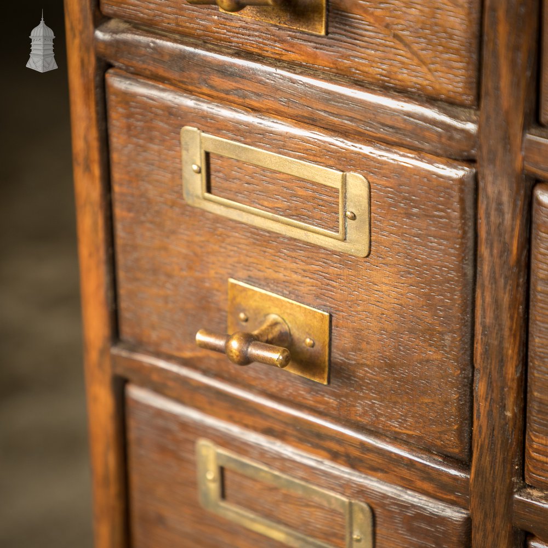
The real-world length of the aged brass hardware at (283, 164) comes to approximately 2.8 inches.
